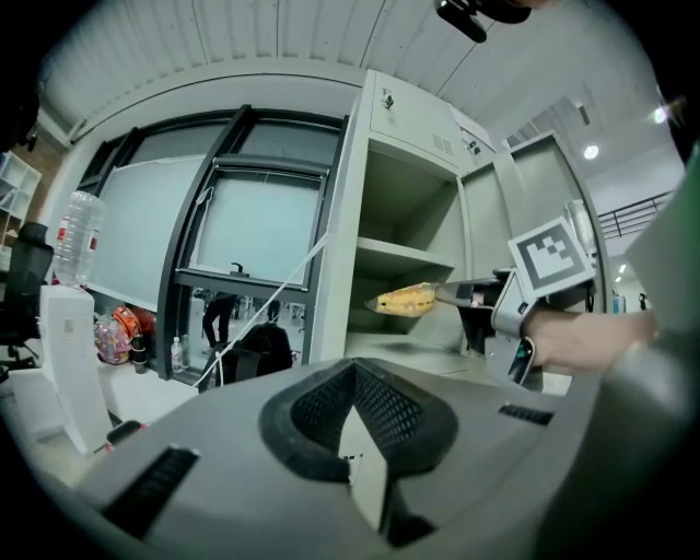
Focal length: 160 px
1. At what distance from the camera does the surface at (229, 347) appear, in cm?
Somewhere near 48.9 centimetres.
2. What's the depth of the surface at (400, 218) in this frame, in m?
About 0.612 metres.
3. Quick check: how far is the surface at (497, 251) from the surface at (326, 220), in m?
approx 0.895 metres
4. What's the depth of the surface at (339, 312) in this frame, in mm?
Maybe 221 millimetres.
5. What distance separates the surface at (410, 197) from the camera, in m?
The surface at (410, 197) sits about 0.464 metres away.
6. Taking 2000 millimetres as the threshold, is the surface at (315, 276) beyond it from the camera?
No.
